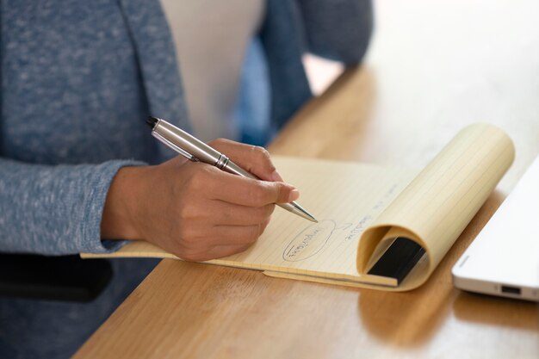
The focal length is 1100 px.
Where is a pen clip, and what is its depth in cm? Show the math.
Position in the image: (175, 147)
Opposite edges: (151, 132), (198, 161)
Size in pixels = √((198 − 151)² + (161 − 132)²) = 55 px
True size ≈ 3.7 cm
Depth = focal length × true size ÷ size in pixels = 1100 × 3.7 ÷ 55 = 74.0 cm
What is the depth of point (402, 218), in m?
0.657
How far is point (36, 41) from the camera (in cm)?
90.4
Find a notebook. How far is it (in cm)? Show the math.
Position in the image: (370, 217)
Opposite edges: (81, 255), (508, 165)
Size in pixels = √((508 − 81)² + (255 − 165)²) = 436 px
True size ≈ 28.3 cm
Depth = focal length × true size ÷ size in pixels = 1100 × 28.3 ÷ 436 = 71.4 cm
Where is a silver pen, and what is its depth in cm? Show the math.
Position in the image: (207, 156)
Opposite edges: (146, 120), (317, 221)
Size in pixels = √((317 − 146)² + (221 − 120)²) = 199 px
True size ≈ 13.1 cm
Depth = focal length × true size ÷ size in pixels = 1100 × 13.1 ÷ 199 = 72.4 cm
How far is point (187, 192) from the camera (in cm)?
71.5
